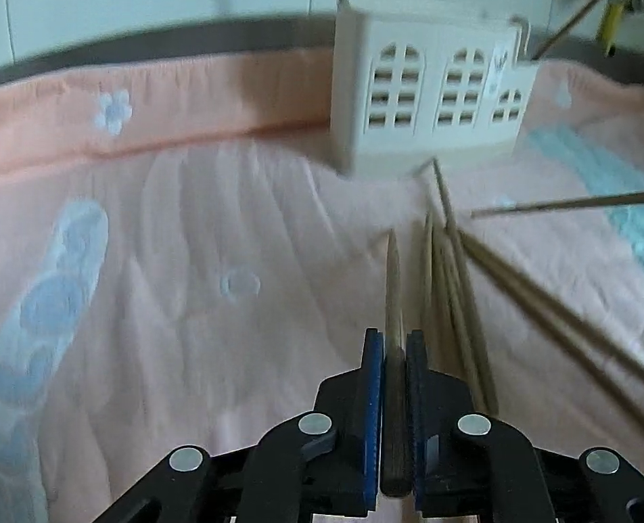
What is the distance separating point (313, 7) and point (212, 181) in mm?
215

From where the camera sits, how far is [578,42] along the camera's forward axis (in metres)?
0.444

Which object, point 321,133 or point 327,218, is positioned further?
point 321,133

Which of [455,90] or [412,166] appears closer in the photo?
[455,90]

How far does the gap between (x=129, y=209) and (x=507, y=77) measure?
34.3 centimetres

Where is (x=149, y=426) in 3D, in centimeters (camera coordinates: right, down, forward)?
(-9.0, 8.3, 18.8)

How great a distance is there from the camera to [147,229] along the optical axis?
0.298 metres

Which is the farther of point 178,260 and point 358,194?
point 358,194

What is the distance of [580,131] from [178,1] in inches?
20.36

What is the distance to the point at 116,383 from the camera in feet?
0.672

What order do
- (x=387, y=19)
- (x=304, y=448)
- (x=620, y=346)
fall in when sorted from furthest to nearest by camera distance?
(x=387, y=19) > (x=620, y=346) > (x=304, y=448)

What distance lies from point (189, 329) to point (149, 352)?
0.090ft

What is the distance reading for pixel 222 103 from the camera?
0.377 meters

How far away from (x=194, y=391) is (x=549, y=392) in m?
0.192

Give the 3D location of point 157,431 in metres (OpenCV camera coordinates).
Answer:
(-0.085, 0.085, 0.186)

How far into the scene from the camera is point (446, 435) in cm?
7.2

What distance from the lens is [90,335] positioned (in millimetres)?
227

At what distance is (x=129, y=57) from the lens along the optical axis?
0.343m

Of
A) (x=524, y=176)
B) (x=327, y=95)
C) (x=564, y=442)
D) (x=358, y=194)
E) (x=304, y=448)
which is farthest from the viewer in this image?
(x=327, y=95)

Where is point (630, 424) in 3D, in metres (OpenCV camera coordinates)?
(0.169, 0.098, 0.176)

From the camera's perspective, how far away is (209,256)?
27.7 centimetres

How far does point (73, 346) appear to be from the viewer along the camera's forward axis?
221 mm

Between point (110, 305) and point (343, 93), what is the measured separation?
235 millimetres
